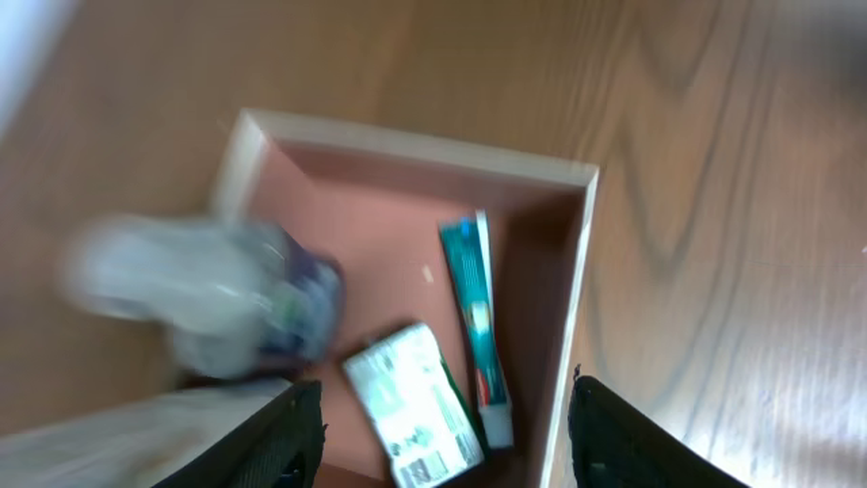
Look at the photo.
<question>How far would the fingers have to move in a straight line to touch the teal toothpaste tube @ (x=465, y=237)?
(A) 207 mm (B) 888 mm (C) 429 mm</question>
<answer>A</answer>
